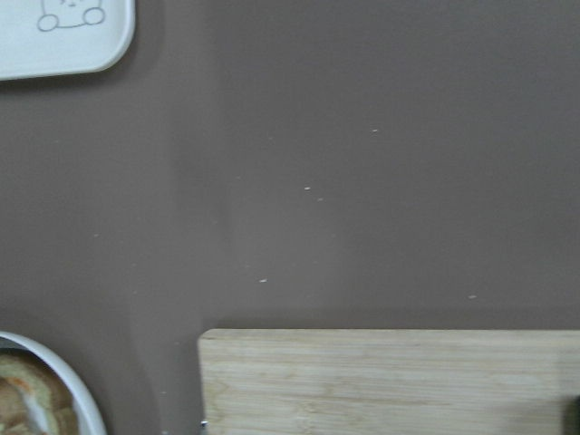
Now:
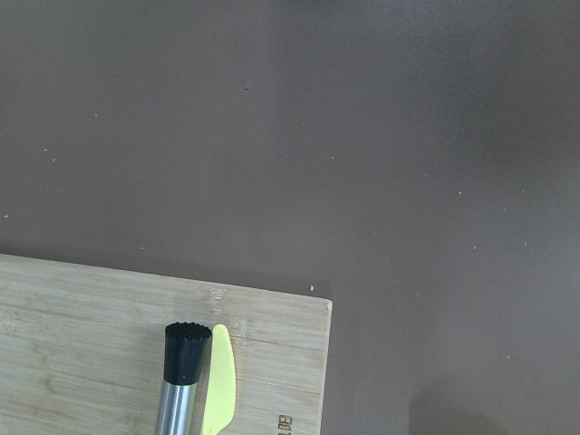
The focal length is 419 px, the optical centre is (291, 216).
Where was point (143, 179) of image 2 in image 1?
[461, 206]
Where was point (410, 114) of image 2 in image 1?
out of view
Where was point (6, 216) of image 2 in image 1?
[263, 280]
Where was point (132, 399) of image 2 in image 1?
out of view
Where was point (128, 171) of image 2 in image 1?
[435, 199]
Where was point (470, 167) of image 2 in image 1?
out of view
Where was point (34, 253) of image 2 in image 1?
[312, 322]
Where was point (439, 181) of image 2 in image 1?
out of view
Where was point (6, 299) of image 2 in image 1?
[296, 388]
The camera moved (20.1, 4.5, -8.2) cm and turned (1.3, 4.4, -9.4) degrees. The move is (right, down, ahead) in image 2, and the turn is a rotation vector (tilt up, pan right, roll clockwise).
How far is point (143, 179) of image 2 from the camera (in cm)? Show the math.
Match in image 1: (461, 206)
Lens distortion: small
Corrected for the turn = (461, 206) rotated by (-1.3, -4.4, 9.4) degrees = (423, 240)
Disparity in x = 423 - 143 = 280 px
Pixels from centre = 423 - 291 = 132 px
Depth = (focal length * move right - pixels from centre * move ahead) / disparity = (419 * 20.1 - 132 * (-8.2)) / 280 = (8421.9 - (-1082.4)) / 280 = 9504.3 / 280 = 33.9 cm
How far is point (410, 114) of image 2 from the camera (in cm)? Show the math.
Match in image 1: out of view, so can't triangulate
Depth by eye ~ 30.0 cm
